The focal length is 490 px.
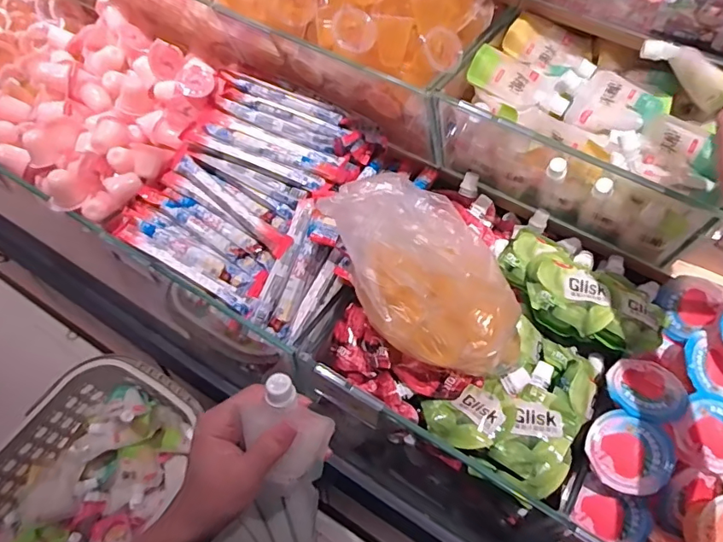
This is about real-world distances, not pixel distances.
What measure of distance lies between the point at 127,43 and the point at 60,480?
704mm

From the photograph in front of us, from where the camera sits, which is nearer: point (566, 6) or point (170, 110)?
point (566, 6)

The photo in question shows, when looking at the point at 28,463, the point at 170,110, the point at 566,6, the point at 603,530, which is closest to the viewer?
the point at 603,530

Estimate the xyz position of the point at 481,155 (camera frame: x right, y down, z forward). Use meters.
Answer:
(0.145, -0.136, 0.581)

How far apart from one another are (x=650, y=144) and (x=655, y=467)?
0.321 meters

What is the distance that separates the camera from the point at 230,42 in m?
0.692

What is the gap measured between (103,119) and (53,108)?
0.089m

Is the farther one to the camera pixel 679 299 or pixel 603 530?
pixel 679 299

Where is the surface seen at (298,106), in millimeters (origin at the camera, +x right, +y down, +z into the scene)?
(-79, -213, 650)

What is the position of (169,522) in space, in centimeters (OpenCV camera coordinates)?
(-14.4, 19.1, 37.9)

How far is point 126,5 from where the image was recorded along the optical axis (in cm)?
74.0

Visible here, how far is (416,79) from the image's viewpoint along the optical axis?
22.27 inches

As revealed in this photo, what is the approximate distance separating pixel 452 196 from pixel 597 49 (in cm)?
25.9

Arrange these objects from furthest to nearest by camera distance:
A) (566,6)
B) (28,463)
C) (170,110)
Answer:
(28,463)
(170,110)
(566,6)

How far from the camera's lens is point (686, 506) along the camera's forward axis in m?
0.459

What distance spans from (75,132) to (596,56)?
68.0 cm

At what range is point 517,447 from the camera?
0.468m

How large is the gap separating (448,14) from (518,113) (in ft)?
0.489

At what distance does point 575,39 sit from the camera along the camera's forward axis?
61.4 centimetres

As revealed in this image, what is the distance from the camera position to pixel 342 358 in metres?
0.552

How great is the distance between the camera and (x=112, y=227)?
2.068 ft

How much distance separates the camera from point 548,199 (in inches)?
22.99

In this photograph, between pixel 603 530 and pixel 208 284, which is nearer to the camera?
pixel 603 530
